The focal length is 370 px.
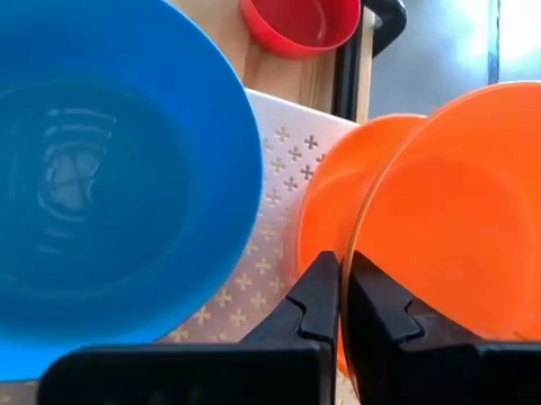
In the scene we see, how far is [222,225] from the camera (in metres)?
0.138

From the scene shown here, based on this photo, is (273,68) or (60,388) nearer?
(60,388)

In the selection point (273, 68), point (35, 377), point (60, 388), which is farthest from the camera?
point (273, 68)

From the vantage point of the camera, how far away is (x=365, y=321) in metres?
0.074

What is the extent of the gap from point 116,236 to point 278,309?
103 millimetres

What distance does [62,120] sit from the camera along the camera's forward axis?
0.484 feet

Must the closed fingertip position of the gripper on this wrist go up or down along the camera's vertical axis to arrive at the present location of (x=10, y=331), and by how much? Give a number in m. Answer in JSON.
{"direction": "down", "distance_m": 0.022}

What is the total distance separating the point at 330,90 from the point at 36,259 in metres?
0.308

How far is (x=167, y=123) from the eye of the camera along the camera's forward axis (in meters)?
0.160

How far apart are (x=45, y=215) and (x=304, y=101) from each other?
0.268m

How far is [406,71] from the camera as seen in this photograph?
4.853 ft

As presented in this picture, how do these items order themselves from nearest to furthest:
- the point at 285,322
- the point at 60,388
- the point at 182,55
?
the point at 60,388 → the point at 285,322 → the point at 182,55

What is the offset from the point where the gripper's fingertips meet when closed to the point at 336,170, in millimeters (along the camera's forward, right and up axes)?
(41, 5, 32)

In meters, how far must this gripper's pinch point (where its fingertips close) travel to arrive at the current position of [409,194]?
0.047

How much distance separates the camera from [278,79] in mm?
356

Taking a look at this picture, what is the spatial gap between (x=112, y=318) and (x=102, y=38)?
0.097 m

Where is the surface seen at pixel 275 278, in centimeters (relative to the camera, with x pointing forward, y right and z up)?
(17.0, 0.3, -3.5)

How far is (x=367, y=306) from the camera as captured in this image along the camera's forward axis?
2.83 inches

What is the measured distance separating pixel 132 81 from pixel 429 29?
5.752 ft

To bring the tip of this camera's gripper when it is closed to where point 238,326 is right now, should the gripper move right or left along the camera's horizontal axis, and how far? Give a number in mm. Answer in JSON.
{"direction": "left", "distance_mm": 36}

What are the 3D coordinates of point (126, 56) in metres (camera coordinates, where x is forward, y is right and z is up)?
(0.138, -0.051, 0.053)

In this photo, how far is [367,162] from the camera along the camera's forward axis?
0.153m

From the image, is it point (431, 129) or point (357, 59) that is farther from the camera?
point (357, 59)

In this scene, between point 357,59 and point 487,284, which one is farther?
point 357,59

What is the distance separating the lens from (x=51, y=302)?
138mm

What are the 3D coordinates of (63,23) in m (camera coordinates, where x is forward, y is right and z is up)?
(0.124, -0.066, 0.058)

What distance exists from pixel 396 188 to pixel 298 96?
0.816 feet
